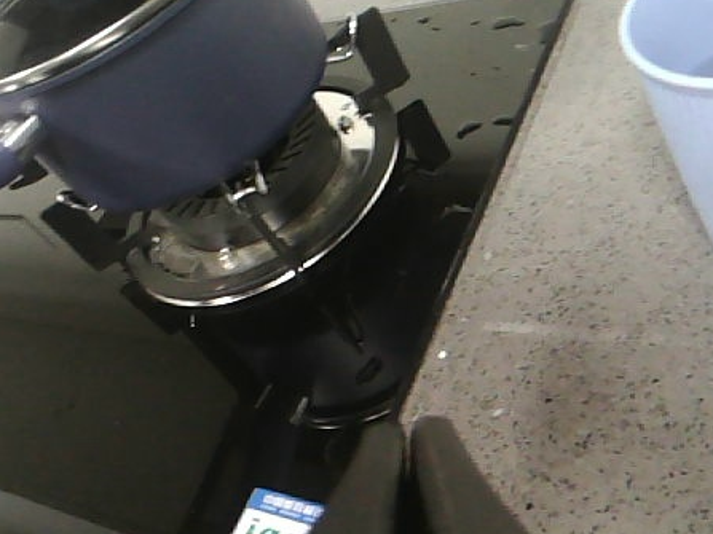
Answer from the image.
The approach depth from the fingertips to the pot at <149, 53> is about 0.236 meters.
The approach depth from the fingertips to the burner at <232, 243> is about 0.297 meters.
The sideways and vertical offset from the gripper's axis to the pot at <149, 53> is 0.106 meters left and 0.040 meters up.
